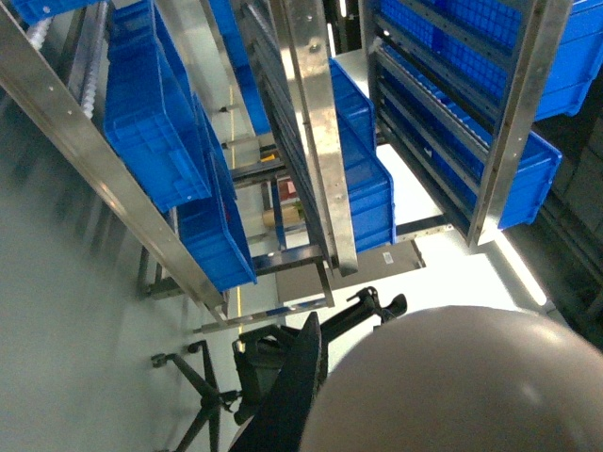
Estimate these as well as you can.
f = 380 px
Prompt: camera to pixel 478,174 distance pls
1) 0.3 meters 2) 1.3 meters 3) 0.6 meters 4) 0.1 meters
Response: 2) 1.3 meters

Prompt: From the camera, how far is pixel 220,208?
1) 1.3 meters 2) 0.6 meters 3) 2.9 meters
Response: 1) 1.3 meters

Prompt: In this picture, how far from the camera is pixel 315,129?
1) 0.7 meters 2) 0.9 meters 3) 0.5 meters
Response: 2) 0.9 meters

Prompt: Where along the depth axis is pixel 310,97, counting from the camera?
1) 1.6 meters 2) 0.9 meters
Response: 2) 0.9 meters

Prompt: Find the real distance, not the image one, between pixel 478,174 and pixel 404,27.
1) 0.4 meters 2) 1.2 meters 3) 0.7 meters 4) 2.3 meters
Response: 3) 0.7 meters

